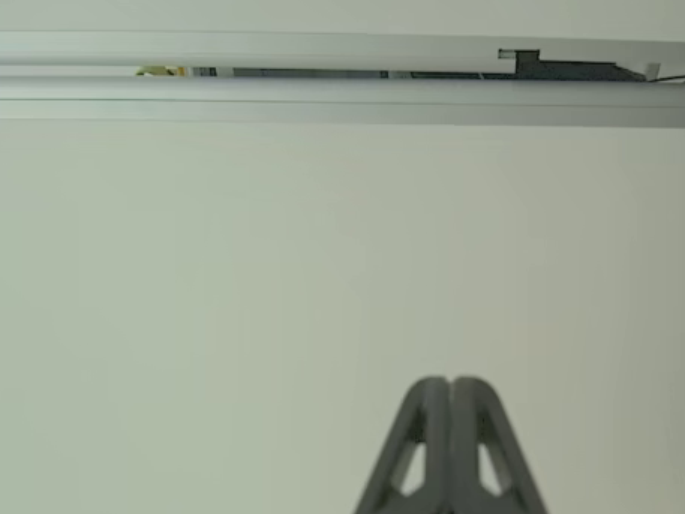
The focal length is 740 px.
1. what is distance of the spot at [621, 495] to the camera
0.856 m.
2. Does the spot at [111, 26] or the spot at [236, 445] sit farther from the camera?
The spot at [236, 445].
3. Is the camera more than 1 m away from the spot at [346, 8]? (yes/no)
No.
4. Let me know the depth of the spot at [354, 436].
0.880 m.
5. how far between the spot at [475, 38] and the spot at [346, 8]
0.112 m.
